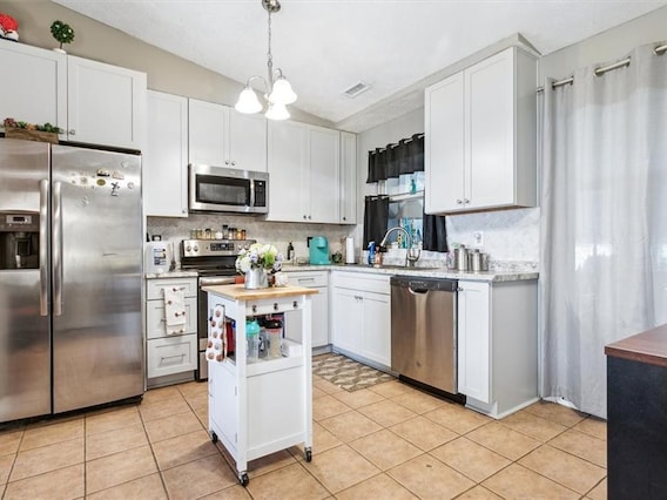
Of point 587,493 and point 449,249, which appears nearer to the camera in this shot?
point 587,493

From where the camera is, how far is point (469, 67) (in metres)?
3.04

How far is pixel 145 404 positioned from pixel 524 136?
354 centimetres

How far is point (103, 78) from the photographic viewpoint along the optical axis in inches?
113

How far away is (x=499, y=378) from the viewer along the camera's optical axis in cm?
265

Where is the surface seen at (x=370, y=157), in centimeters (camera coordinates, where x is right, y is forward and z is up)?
(44, 451, 111)

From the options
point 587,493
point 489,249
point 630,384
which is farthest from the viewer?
point 489,249

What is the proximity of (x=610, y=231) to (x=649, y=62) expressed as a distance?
105cm

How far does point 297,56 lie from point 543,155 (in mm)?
2272

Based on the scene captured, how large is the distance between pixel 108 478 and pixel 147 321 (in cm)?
139

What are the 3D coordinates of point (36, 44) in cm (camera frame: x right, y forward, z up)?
(-241, 293, 167)

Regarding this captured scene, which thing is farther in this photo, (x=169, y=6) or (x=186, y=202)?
(x=186, y=202)

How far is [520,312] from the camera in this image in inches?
111

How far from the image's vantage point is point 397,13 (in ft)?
9.01

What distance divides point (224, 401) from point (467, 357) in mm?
1705

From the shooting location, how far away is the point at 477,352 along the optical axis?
8.70 ft

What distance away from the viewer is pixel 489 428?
2.46 metres

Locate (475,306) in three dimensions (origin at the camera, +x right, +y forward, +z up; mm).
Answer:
(990, 2664, -400)

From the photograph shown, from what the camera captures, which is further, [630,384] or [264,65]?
[264,65]

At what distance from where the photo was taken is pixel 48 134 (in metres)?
2.53

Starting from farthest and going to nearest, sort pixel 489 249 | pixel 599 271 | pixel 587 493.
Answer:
pixel 489 249 > pixel 599 271 > pixel 587 493

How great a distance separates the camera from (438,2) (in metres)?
2.60

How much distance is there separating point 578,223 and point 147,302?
3379 mm
